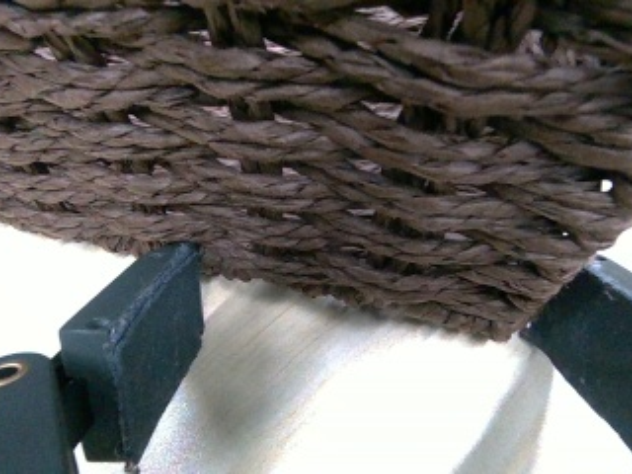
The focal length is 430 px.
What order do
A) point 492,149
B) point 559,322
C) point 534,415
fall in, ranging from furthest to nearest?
1. point 534,415
2. point 559,322
3. point 492,149

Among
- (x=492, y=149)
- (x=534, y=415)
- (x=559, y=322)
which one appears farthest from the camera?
(x=534, y=415)

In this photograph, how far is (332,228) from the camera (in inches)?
3.27

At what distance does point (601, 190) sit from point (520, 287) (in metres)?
0.024

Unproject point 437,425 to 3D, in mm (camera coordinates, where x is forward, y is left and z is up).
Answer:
(116, -33, -52)

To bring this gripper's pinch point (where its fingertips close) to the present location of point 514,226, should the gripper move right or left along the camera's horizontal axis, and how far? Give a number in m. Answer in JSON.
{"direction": "right", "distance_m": 0.020}

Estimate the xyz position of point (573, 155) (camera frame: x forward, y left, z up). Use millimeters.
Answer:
(60, -37, 12)

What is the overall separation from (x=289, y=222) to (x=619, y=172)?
5.6cm

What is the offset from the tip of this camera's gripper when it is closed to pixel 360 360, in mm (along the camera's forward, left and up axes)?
(11, 0, -28)

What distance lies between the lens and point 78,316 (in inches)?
2.66

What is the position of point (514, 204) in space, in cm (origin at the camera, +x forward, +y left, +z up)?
(6.8, -3.2, 0.5)

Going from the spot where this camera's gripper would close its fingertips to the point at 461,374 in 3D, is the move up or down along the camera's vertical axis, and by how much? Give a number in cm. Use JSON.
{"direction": "down", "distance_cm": 3.1}

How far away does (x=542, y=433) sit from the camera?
0.350 feet

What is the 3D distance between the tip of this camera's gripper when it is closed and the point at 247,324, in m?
0.036

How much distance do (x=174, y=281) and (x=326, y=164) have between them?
38mm

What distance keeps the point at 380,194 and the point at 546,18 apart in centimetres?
3.4

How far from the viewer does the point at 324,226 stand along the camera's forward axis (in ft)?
0.273

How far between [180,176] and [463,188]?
0.174 ft

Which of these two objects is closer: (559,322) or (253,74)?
(253,74)

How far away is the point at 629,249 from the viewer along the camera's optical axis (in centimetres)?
12.9

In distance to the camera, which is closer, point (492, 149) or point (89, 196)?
point (492, 149)

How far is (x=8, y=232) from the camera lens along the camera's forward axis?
0.119 meters

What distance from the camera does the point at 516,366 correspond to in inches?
4.03

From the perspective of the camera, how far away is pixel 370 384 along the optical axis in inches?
4.78

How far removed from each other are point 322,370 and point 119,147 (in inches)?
3.13

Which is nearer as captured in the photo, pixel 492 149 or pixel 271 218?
pixel 492 149

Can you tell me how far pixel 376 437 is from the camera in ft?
0.379
